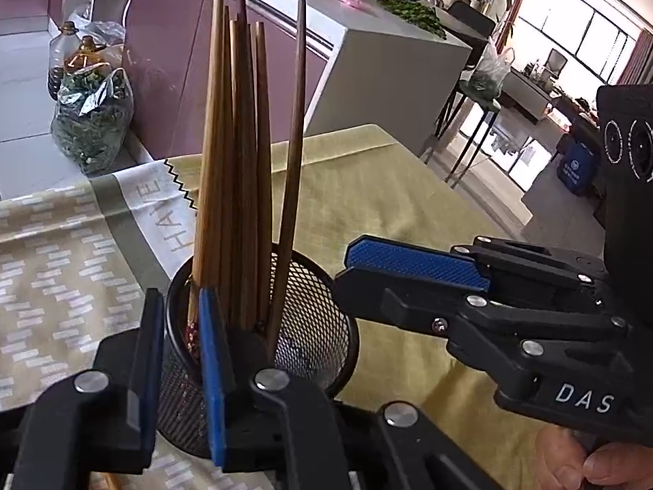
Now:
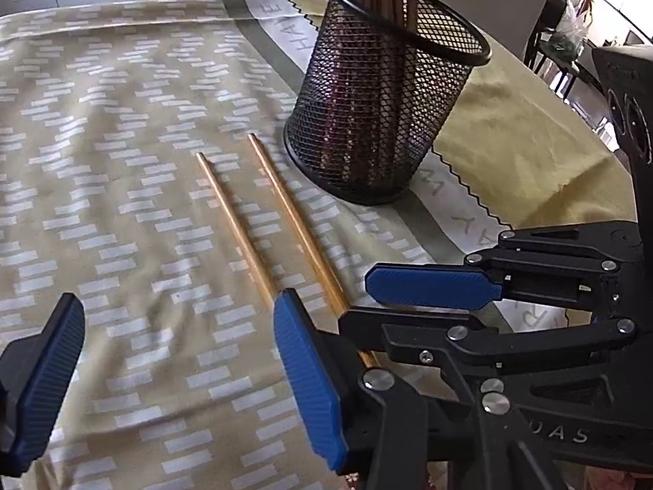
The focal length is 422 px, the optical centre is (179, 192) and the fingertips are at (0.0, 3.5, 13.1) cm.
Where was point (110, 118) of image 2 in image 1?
out of view
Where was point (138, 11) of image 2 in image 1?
[2, 220]
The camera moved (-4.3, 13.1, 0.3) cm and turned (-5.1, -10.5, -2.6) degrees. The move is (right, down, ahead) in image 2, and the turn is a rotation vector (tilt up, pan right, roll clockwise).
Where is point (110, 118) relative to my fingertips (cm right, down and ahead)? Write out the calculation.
Match in image 1: out of view, so can't triangulate
Depth ≈ 23.1 cm
Right of the camera = (x - centre x) * depth / focal length = (110 - 179) * 23.1 / 422 = -3.8 cm
Down from the camera = (y - centre y) * depth / focal length = (118 - 192) * 23.1 / 422 = -4.1 cm
Offset = (right, down, depth) - fingertips = (-3.8, -4.1, 23.1) - (0.0, 3.5, 13.1) = (-3.8, -7.6, 10.0) cm
Would the fingertips close on that exact spot? no
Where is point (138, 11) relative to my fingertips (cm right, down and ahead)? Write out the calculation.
Match in image 1: (2, 220)
Lens distortion: too large to triangulate
Depth ≈ 30.7 cm
Right of the camera ≈ -3.2 cm
Down from the camera ≈ -14.1 cm
Offset = (right, down, depth) - fingertips = (-3.2, -14.1, 30.7) - (0.0, 3.5, 13.1) = (-3.2, -17.6, 17.6) cm
Would the fingertips close on that exact spot? no
